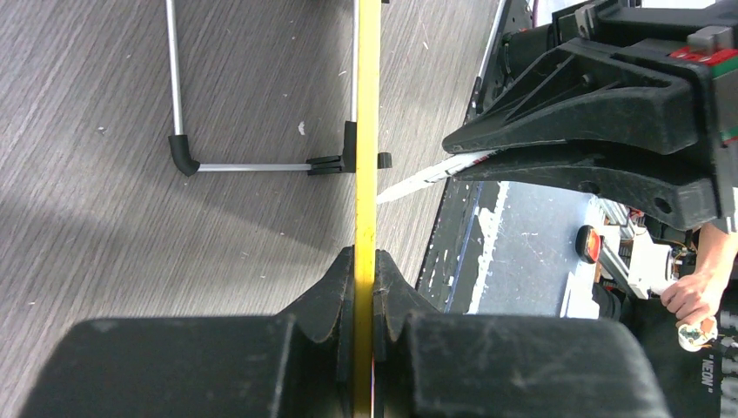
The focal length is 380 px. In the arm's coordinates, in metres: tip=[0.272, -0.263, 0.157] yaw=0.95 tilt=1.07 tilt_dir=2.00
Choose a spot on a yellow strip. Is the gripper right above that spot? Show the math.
Yellow strip: pixel (370, 21)
Spot straight below the gripper: (223, 236)
Offset right in the image ~ -0.024 m (measured parallel to the ground, though from here the point appears right of the landing spot)
Offset up in the image ~ 0.074 m
Image right, in the arm's axes = (cos(yaw), sin(yaw)) = (cos(0.95), sin(0.95)) = (0.582, 0.813)
Image up, in the arm's axes = (-sin(yaw), cos(yaw)) = (-0.813, 0.582)
Move = offset right * image right + offset up * image up = -0.024 * (0.582, 0.813) + 0.074 * (-0.813, 0.582) = (-0.074, 0.024) m
Target = tip + move = (0.272, -0.263) + (-0.074, 0.024) = (0.198, -0.239) m
Distance to move = sqrt((-0.074)**2 + 0.024**2) = 0.078 m
Lined up (within 0.02 m)? 0.078 >= 0.02, so no
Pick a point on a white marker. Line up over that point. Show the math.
White marker: pixel (439, 171)
Spot straight below the gripper: (223, 236)
Offset right in the image ~ 0.078 m
Offset up in the image ~ 0.039 m
Image right, in the arm's axes = (cos(yaw), sin(yaw)) = (cos(0.95), sin(0.95)) = (0.582, 0.813)
Image up, in the arm's axes = (-sin(yaw), cos(yaw)) = (-0.813, 0.582)
Move = offset right * image right + offset up * image up = 0.078 * (0.582, 0.813) + 0.039 * (-0.813, 0.582) = (0.014, 0.086) m
Target = tip + move = (0.272, -0.263) + (0.014, 0.086) = (0.286, -0.177) m
Distance to move = sqrt(0.014**2 + 0.086**2) = 0.087 m
Lined up before moving (within 0.02 m)? 0.087 >= 0.02, so no
